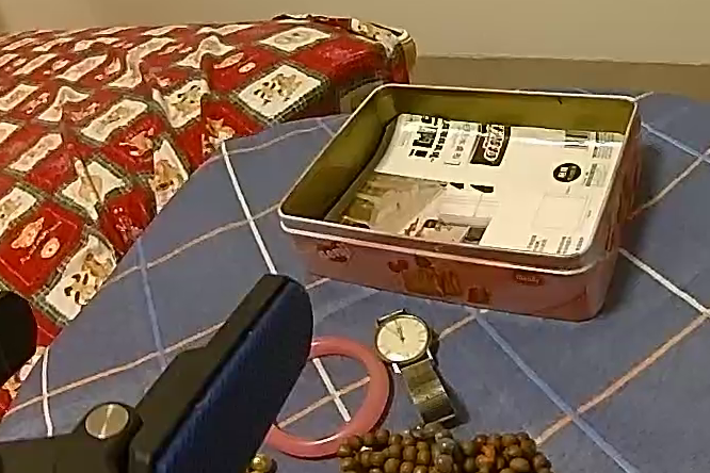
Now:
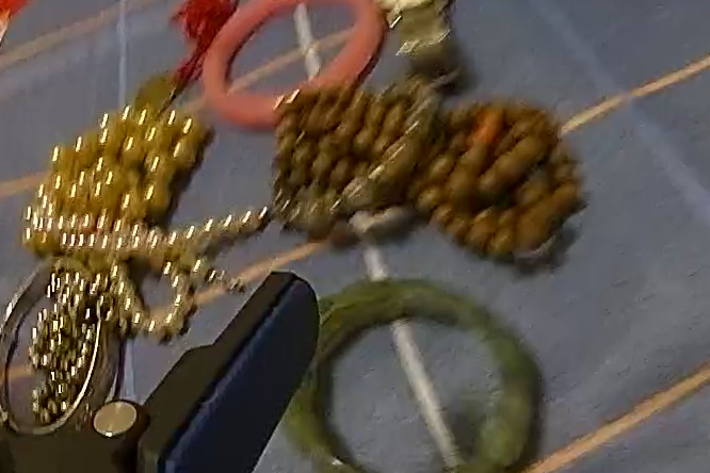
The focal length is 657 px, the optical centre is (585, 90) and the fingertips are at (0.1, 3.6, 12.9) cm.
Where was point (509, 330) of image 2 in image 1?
out of view
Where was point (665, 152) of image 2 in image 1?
[608, 448]
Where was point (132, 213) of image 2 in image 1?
out of view
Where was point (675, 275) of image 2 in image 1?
out of view
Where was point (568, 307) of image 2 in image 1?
out of view
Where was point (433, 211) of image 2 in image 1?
out of view
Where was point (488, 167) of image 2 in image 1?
out of view
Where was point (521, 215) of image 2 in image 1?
out of view
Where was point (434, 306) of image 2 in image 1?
out of view
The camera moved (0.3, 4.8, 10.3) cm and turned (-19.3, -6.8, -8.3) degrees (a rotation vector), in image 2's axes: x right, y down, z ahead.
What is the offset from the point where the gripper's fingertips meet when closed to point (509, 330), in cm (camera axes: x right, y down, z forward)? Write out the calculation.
In image 1: out of view, so can't triangulate
Estimated depth ~ 15.7 cm
Right of the camera ~ -1.9 cm
Down from the camera ~ 6.0 cm
Offset = (right, down, depth) - fingertips = (-1.9, 6.0, 15.7) - (0.1, 3.6, 12.9) = (-2.0, 2.4, 2.8) cm
Between the fingers? no
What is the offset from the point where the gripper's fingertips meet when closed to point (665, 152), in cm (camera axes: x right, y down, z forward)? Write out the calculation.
In image 1: (608, 448)
Lens distortion: too large to triangulate
Estimated depth ~ 19.8 cm
Right of the camera = (x - centre x) * depth / focal length = (665 - 585) * 19.8 / 657 = 2.4 cm
Down from the camera = (y - centre y) * depth / focal length = (152 - 90) * 19.8 / 657 = 1.9 cm
Offset = (right, down, depth) - fingertips = (2.4, 1.9, 19.8) - (0.1, 3.6, 12.9) = (2.3, -1.7, 6.9) cm
Between the fingers? no
